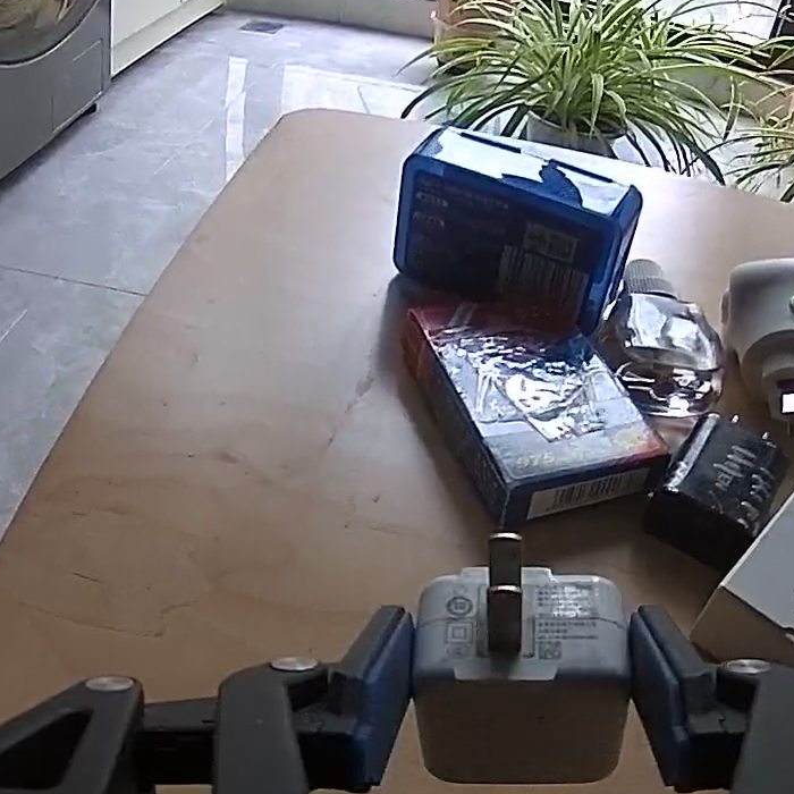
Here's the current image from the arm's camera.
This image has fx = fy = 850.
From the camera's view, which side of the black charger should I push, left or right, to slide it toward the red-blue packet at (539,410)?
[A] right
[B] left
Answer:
[A]
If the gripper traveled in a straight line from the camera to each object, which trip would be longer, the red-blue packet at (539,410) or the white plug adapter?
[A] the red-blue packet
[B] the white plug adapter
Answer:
[A]
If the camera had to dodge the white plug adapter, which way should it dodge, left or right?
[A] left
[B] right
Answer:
[A]
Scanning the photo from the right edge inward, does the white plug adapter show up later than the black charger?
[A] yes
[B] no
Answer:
[A]
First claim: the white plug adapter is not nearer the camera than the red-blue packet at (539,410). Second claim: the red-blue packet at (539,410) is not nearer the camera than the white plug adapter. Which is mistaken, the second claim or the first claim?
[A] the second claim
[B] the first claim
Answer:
[B]
